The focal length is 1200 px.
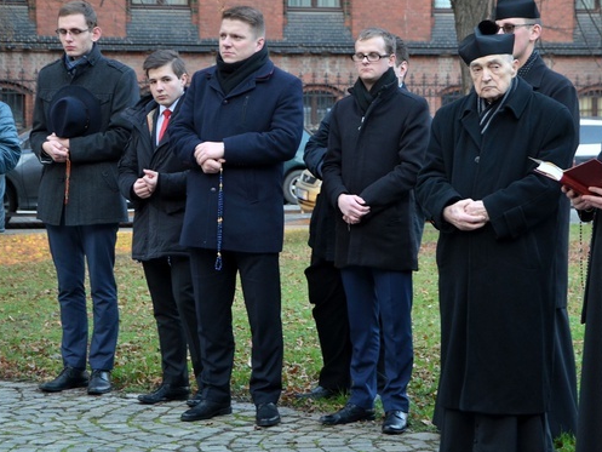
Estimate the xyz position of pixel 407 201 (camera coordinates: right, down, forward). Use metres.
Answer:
(0.61, -0.14, 6.88)

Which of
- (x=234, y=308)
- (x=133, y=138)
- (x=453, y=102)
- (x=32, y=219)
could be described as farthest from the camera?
(x=32, y=219)

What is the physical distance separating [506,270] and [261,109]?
1.96m

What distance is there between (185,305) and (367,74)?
5.93 feet

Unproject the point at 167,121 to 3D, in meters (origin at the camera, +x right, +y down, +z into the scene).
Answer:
(-0.83, -0.65, 7.50)

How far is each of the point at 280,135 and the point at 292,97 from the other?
0.31m

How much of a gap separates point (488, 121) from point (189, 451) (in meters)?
2.29

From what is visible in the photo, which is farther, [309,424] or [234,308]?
[234,308]

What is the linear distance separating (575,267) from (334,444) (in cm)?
922

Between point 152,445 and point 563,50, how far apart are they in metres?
26.1

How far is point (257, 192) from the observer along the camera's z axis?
695 centimetres

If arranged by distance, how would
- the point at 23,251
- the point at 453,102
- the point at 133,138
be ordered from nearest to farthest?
the point at 453,102, the point at 133,138, the point at 23,251

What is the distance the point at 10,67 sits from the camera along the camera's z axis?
28.1 metres

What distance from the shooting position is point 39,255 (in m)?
15.6

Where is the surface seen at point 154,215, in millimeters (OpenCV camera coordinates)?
(-903, -68, 7452)

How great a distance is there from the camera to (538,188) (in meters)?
5.66

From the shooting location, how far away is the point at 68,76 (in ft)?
26.2

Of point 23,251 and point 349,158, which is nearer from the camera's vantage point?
point 349,158

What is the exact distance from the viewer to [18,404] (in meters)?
7.41

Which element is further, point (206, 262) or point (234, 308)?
point (234, 308)

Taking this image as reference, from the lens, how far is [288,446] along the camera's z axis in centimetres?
641

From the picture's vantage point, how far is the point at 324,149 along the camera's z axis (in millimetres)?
7527

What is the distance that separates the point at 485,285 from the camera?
18.8 ft
